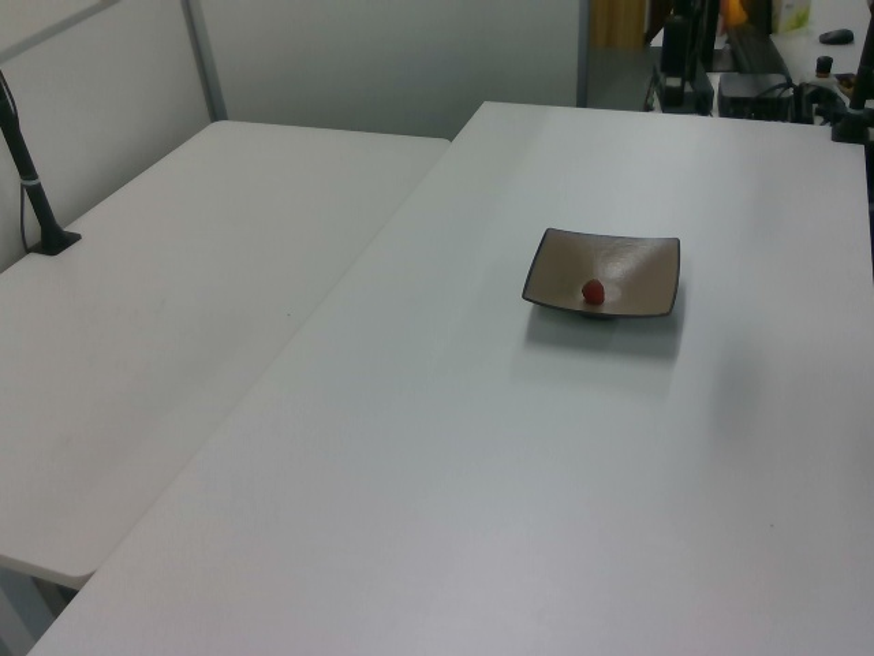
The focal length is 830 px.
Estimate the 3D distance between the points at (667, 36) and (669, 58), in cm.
4.0
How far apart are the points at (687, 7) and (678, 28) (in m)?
0.034
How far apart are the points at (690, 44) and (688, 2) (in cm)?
4.6
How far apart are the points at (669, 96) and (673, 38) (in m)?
0.070
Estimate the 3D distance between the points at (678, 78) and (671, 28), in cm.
6.0
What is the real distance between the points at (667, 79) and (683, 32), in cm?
6.0
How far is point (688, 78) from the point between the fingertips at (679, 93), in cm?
4.4
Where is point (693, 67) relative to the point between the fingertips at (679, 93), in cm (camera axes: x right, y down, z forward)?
2.2, -3.7, 1.9
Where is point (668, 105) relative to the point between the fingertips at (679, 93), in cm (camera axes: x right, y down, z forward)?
-2.3, 2.5, -3.6
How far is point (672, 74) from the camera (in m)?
0.928
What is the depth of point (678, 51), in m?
0.913
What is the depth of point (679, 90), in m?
0.958
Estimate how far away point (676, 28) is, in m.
0.904
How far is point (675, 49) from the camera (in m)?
0.914
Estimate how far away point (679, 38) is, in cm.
90.7
